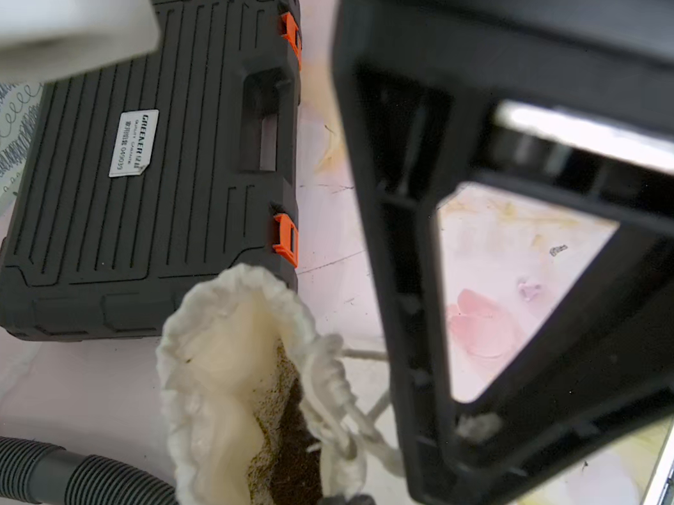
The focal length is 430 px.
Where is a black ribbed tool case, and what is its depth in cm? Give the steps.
Location: (156, 197)
Edge pixels: (27, 154), (294, 159)
Span in the image = sqrt((294 - 27)^2 + (159 - 154)^2) = 267 px
Real span: about 27.0 cm
Distance from the camera = focal length * real span / span in the image = 430 * 27.0 / 267 = 43.5 cm
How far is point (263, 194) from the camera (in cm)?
38.4
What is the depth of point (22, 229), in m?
0.41
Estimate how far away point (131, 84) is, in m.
0.45
